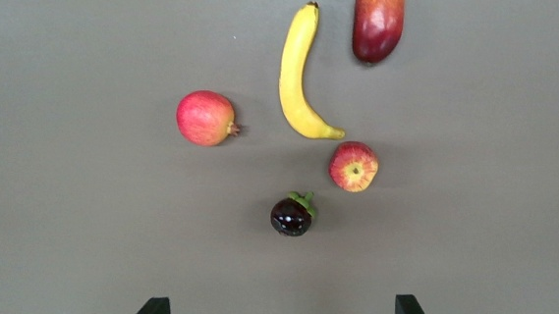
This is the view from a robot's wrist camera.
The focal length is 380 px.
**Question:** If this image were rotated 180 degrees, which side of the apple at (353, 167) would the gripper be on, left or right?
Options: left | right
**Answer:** right

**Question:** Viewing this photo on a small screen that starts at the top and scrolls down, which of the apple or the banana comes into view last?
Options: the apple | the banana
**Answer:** the apple

